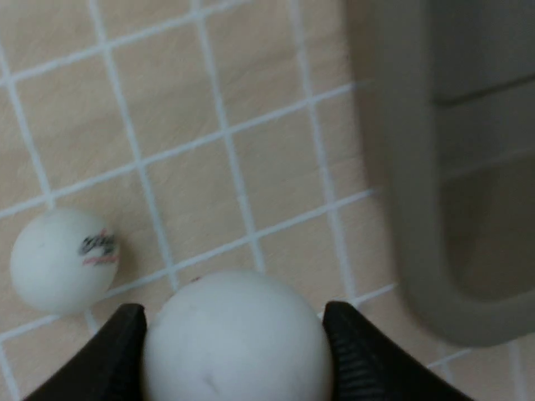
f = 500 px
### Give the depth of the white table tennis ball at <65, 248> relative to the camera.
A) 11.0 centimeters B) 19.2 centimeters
B

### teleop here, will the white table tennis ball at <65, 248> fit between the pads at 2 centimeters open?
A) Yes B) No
B

